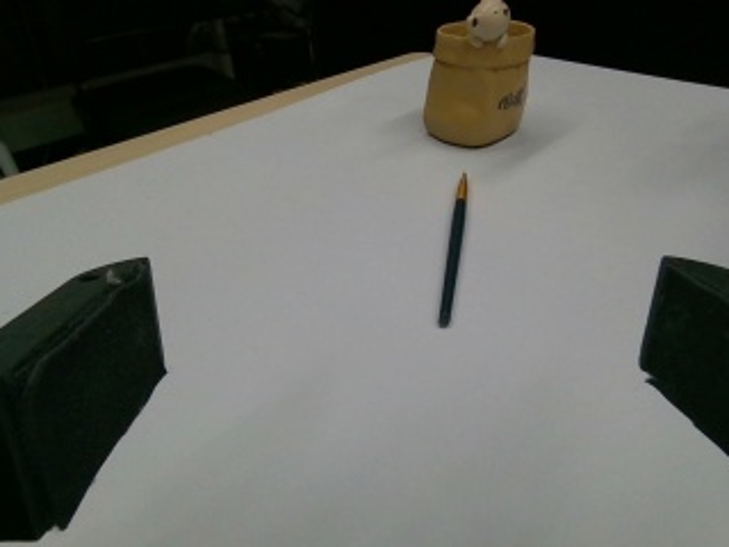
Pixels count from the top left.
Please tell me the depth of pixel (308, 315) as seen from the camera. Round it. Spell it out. twenty-four centimetres
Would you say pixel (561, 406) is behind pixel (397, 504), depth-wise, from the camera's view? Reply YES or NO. YES
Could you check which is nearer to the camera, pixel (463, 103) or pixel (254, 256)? pixel (254, 256)
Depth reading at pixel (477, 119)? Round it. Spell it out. thirty-seven centimetres
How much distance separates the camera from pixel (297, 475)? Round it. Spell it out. seventeen centimetres
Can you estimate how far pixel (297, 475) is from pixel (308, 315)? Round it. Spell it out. eight centimetres
